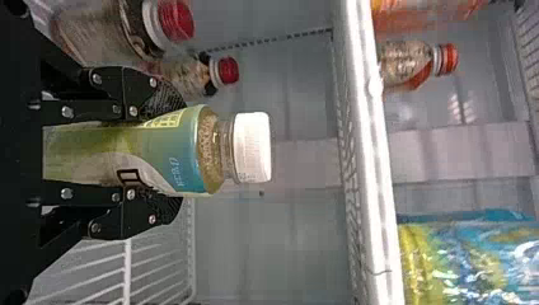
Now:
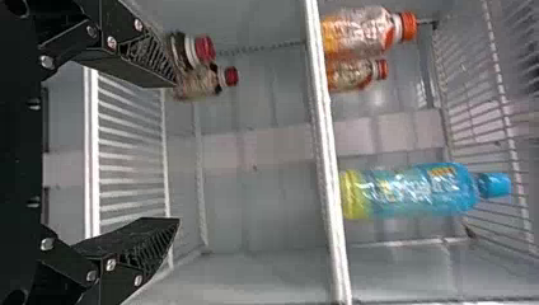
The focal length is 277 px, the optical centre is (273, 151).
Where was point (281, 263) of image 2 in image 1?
out of view
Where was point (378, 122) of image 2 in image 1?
[433, 138]
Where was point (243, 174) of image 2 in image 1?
[246, 201]
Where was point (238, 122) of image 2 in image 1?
hidden
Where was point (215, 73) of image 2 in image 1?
[206, 66]
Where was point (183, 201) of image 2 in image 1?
[166, 230]
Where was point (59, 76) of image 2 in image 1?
hidden
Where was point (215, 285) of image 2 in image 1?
out of view
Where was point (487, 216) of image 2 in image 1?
out of view
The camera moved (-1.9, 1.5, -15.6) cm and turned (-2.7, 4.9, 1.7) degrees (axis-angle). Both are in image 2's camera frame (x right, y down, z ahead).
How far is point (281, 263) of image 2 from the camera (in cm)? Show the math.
In image 1: out of view, so can't triangulate
Depth ≈ 51.3 cm
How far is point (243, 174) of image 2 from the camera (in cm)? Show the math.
In image 1: (246, 201)
Lens distortion: small
With the camera's turn undone = (246, 201) rotated by (2.7, -4.9, -1.7) degrees = (223, 189)
Disparity in x = 223 − 243 = -20 px
Pixels from centre = 223 − 273 = -50 px
Depth = (focal length × move right − pixels from centre × move ahead) ÷ disparity = (277 × (-1.9) − (-50) × (-15.6)) ÷ (-20) = (-526.3 − 780) ÷ (-20) = -1306.3 ÷ (-20) = 65.3 cm
